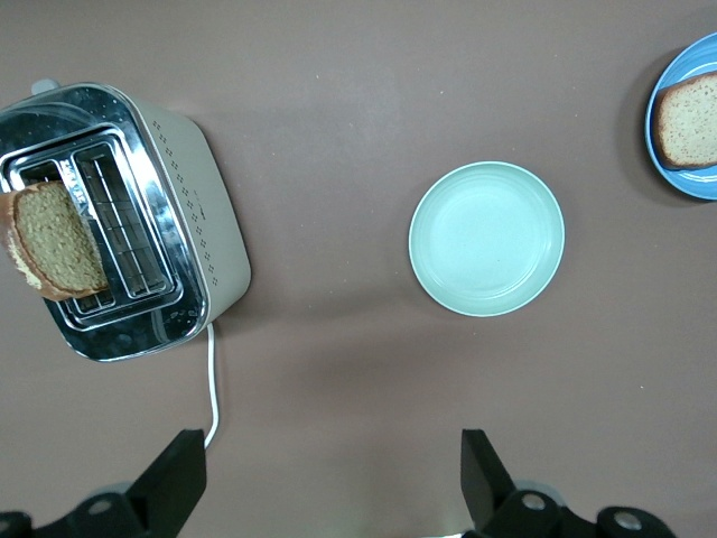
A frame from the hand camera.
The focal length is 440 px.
Tell me how much farther the gripper must advance to line up with the slice at 48,243. Give it in cm. Reply in plain English.
The approach depth from the fingertips to the slice at 48,243 is about 21.5cm.
Distance from the jaw tips to the toaster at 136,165 along the approach axis, in cm? Reply in plain English.
For the fingertips to be even with the toaster, the arm must advance 23.2cm.
Tell me if the toaster is further right than the fingers. Answer yes or no.
No
Is the slice at 48,243 left or right of the gripper, and by how much, in cm? Reply in plain English.
The left/right displacement of the slice at 48,243 relative to the tool tip is 26.2cm to the left.
Using the camera on my hand, how far up or down is the slice at 48,243 from where I point, in cm? Reply in plain English.
In the wrist view, the vertical jog that puts the tool tip in line with the slice at 48,243 is 7.0cm up.
From the hand camera, give the toaster's vertical offset from the gripper centerline. Give it in cm. Reply in plain English.
In tool coordinates, the vertical delta from the gripper's pointing axis to the toaster is 13.9cm up.
